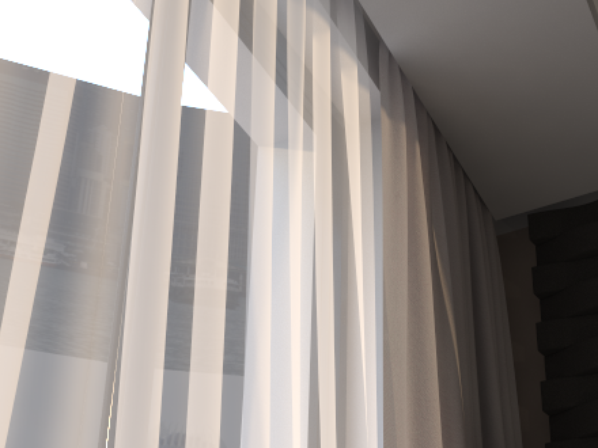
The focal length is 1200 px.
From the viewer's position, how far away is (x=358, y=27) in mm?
3131

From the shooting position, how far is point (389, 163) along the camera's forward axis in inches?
121

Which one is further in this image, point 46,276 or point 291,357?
point 291,357

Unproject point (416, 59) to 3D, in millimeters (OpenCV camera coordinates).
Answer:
(318, -448, 3237)

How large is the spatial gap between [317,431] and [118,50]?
2.85 ft

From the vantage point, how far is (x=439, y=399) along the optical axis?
9.67 feet

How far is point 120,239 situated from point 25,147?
0.25 meters

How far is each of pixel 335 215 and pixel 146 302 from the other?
38.5 inches

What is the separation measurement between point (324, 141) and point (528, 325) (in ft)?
4.63

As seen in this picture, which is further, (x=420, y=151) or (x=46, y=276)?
(x=420, y=151)

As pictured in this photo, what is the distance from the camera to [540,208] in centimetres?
398

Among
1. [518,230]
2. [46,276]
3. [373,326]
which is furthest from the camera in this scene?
[518,230]

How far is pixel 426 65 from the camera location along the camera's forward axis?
10.7 ft

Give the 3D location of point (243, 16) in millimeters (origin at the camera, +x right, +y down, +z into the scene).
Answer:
(-106, -418, 2471)

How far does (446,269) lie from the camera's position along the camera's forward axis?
3175mm

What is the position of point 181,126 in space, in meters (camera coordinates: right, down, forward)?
(-0.20, -0.17, 2.13)

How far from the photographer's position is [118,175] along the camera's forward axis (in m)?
1.91

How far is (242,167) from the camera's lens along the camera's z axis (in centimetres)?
230

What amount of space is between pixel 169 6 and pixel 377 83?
52.7 inches

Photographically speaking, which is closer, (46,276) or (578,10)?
(46,276)

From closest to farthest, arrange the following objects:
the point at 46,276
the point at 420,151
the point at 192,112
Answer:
the point at 46,276
the point at 192,112
the point at 420,151

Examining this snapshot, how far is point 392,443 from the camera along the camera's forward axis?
2684 millimetres

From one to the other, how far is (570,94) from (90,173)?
74.3 inches
